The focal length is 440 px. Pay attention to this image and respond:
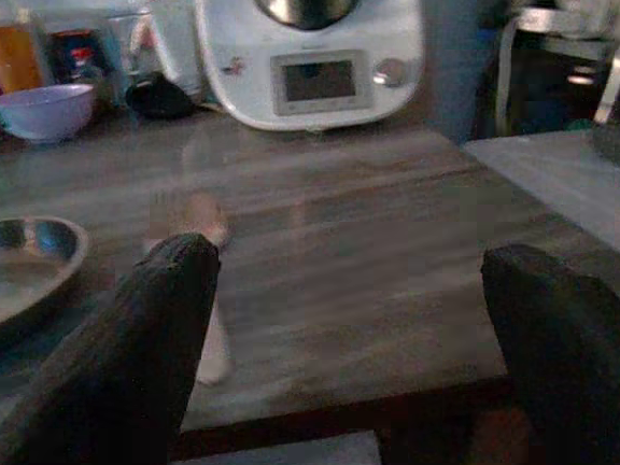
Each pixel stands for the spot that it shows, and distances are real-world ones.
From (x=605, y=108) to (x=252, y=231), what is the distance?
486 mm

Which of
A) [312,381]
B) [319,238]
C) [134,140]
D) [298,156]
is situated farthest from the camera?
[134,140]

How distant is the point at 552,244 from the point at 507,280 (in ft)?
0.79

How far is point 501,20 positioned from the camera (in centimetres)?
69.6

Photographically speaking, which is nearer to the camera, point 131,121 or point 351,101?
point 351,101

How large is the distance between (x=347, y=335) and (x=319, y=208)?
0.16m

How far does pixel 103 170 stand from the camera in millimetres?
499

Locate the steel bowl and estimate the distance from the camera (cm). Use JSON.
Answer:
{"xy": [3, 271], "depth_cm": 29.1}

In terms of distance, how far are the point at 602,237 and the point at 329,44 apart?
384 mm

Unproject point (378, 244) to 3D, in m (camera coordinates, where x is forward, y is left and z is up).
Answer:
(0.315, -0.049, -0.009)

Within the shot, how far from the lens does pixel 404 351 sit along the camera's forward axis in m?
0.22

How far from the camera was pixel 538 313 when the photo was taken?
0.08 metres

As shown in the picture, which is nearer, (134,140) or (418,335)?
(418,335)

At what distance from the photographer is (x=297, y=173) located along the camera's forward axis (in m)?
0.45

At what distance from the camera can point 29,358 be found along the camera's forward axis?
234 millimetres

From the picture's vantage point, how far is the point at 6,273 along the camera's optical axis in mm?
290

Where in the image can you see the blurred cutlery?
(213,360)

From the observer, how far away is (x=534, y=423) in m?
0.08

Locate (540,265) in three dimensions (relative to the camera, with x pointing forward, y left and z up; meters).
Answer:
(0.086, -0.045, -0.006)
